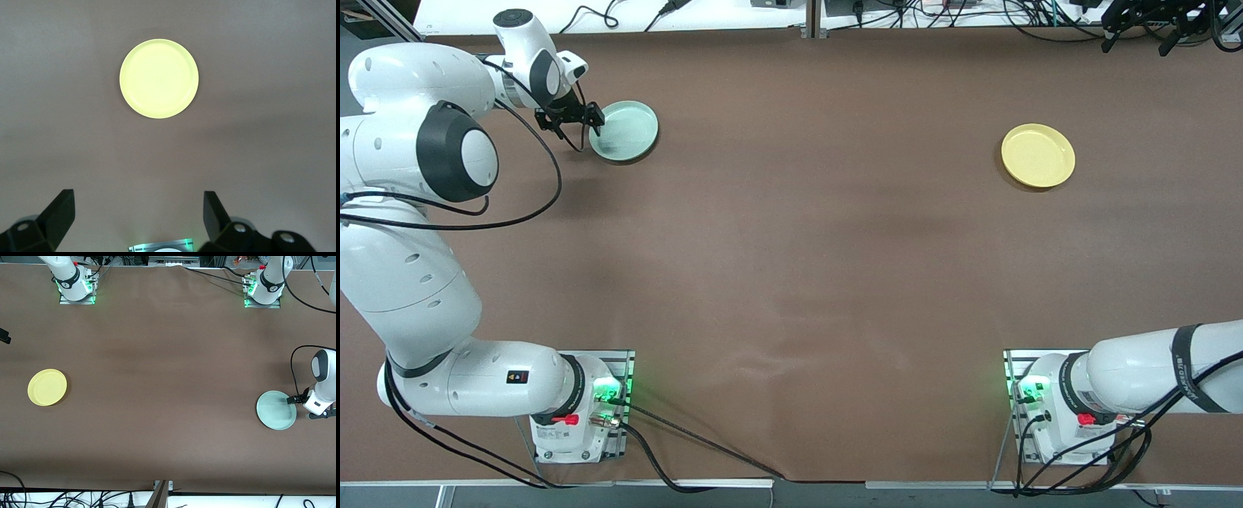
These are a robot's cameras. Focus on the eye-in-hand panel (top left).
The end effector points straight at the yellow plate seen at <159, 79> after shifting 2.4cm right and 10.6cm up.
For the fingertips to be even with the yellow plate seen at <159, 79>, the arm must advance 37.6cm.
